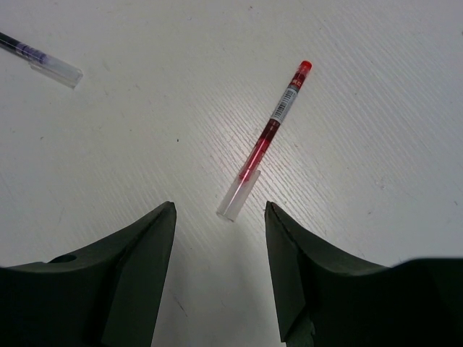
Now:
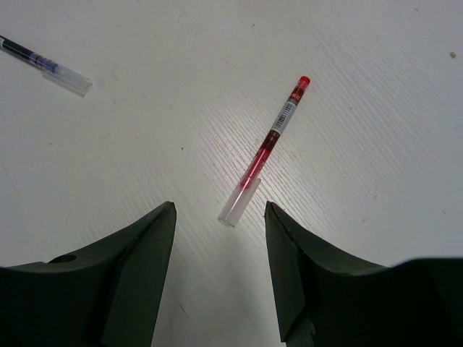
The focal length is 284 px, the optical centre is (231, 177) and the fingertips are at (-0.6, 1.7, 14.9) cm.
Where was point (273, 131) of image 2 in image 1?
[273, 120]
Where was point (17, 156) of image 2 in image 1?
[7, 151]
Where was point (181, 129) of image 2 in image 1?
[176, 120]
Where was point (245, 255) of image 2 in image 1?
[245, 250]
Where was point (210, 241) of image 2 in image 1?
[208, 236]
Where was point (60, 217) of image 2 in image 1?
[53, 214]
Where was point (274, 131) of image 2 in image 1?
[273, 120]
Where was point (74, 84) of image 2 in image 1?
[64, 75]
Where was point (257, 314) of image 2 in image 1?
[259, 310]
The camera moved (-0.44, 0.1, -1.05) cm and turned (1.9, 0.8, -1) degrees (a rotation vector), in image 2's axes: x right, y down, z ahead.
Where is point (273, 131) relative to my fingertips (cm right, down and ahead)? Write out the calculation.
Same point in image 1: (273, 120)
Lens distortion: small
Corrected for the turn = (273, 120) rotated by (-1.9, -0.8, 1) degrees = (270, 131)
Shift in x = 270 - 273 = -3 px, too small to triangulate
Depth: about 23.0 cm
Right of the camera = (x - centre x) * depth / focal length = (273 - 231) * 23.0 / 284 = 3.4 cm
Down from the camera = (y - centre y) * depth / focal length = (131 - 177) * 23.0 / 284 = -3.7 cm
Offset = (right, down, depth) - fingertips = (3.4, -3.7, 23.0) - (-0.6, 1.7, 14.9) = (4.0, -5.4, 8.1) cm
Would the fingertips close on that exact spot? no
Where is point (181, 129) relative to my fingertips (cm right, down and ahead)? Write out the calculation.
Same point in image 1: (176, 120)
Lens distortion: small
Corrected for the turn = (176, 120) rotated by (-1.9, -0.8, 1) degrees = (173, 129)
Shift in x = 173 - 181 = -8 px, too small to triangulate
Depth: about 23.8 cm
Right of the camera = (x - centre x) * depth / focal length = (181 - 231) * 23.8 / 284 = -4.2 cm
Down from the camera = (y - centre y) * depth / focal length = (129 - 177) * 23.8 / 284 = -4.0 cm
Offset = (right, down, depth) - fingertips = (-4.2, -4.0, 23.8) - (-0.6, 1.7, 14.9) = (-3.6, -5.7, 8.9) cm
Would the fingertips close on that exact spot? no
